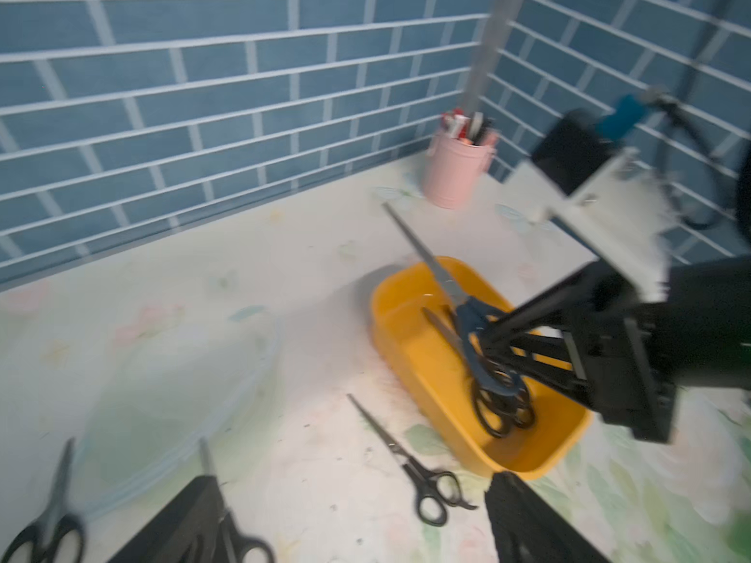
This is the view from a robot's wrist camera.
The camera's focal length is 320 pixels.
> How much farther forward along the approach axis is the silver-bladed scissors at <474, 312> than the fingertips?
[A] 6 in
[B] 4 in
A
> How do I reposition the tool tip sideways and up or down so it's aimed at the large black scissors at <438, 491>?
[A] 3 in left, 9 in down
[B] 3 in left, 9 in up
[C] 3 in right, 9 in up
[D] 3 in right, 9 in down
D
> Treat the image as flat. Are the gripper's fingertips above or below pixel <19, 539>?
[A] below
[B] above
B
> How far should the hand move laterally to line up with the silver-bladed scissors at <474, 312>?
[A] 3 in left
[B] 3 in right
B
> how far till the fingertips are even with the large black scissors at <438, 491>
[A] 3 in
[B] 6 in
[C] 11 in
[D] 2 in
B
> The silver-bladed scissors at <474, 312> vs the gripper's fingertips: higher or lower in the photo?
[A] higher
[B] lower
A
